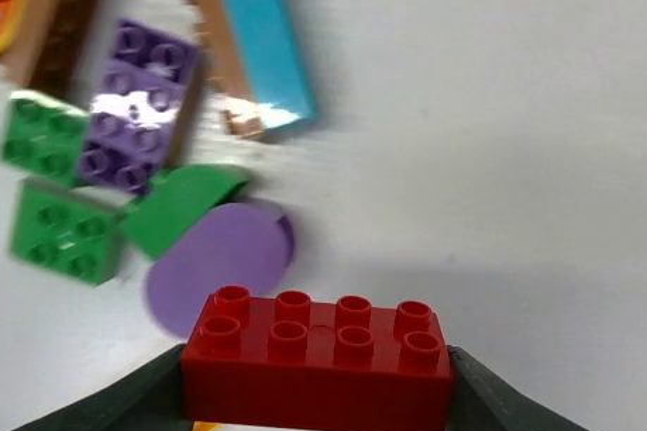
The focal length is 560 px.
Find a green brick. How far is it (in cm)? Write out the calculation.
Location: (58, 230)
Opposite edges: (14, 219), (120, 250)
Apparent span = sqrt((120 - 14)^2 + (250 - 219)^2) = 110 px
Physical span: about 4.3 cm
Distance from the camera = focal length * physical span / apparent span = 560 * 4.3 / 110 = 21.9 cm
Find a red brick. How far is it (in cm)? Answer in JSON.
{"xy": [317, 366], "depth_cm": 12.5}
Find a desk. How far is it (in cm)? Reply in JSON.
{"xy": [553, 166], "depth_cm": 23.0}
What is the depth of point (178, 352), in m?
0.136
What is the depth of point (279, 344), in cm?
12.9
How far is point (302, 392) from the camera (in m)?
0.128
